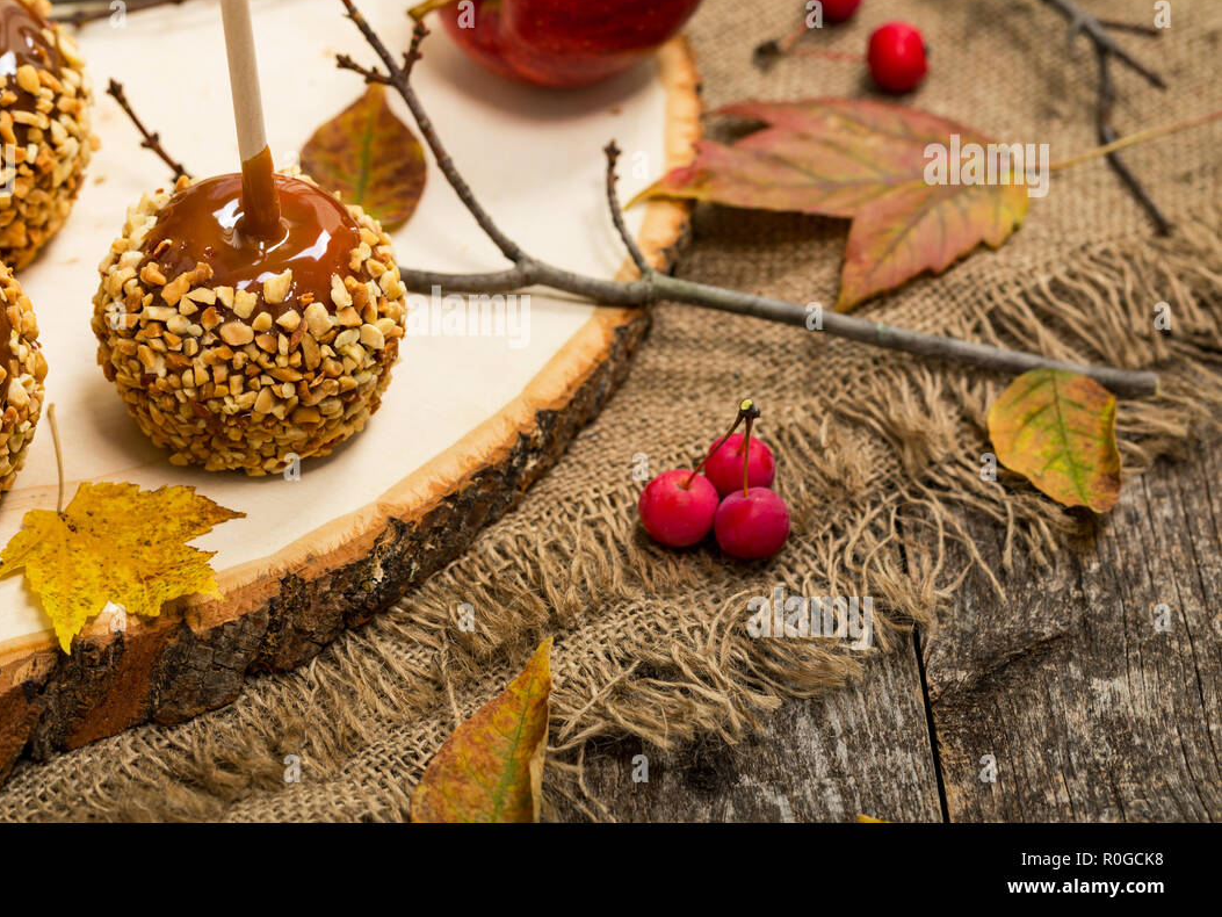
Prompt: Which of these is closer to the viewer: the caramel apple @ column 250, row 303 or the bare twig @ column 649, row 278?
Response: the caramel apple

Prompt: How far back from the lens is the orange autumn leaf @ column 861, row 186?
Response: 61.3 cm

